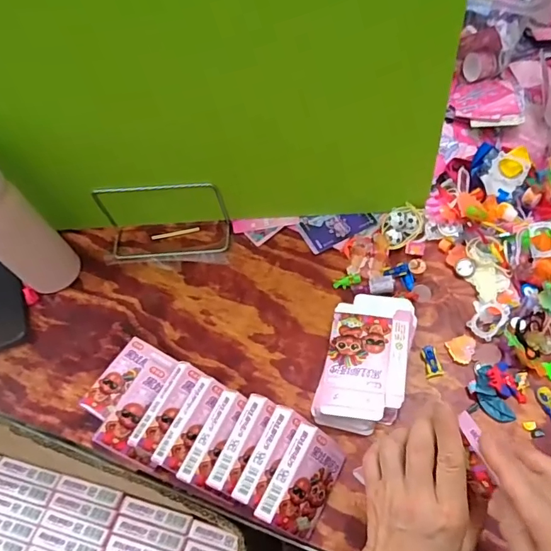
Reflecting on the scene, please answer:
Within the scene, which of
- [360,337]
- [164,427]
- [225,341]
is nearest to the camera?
[164,427]

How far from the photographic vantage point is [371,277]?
0.57 m

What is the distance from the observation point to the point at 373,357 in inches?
19.68

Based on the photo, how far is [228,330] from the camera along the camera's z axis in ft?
1.90

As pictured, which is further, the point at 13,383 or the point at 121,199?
the point at 121,199

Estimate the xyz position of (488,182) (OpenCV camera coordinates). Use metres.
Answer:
(0.272, -0.113, 0.597)

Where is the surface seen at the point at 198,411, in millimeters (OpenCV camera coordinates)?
(-71, 134, 468)

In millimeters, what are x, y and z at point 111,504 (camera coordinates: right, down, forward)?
(-199, 286, 599)

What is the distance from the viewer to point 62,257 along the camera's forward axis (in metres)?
0.62

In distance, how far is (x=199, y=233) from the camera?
26.16 inches

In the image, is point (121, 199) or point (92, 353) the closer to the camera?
point (92, 353)

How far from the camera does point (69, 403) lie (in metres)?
0.56

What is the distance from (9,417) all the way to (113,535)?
7.25 inches

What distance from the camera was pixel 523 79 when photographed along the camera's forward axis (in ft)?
2.33

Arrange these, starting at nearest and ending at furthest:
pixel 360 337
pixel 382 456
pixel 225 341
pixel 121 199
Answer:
1. pixel 382 456
2. pixel 360 337
3. pixel 225 341
4. pixel 121 199

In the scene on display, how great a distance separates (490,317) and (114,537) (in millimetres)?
518

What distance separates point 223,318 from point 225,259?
3.30 inches

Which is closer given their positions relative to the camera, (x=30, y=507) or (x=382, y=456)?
(x=382, y=456)

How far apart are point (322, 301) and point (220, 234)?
17.0cm

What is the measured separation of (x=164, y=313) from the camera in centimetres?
60.2

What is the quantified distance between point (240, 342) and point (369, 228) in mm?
220

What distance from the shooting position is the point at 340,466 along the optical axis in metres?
0.46
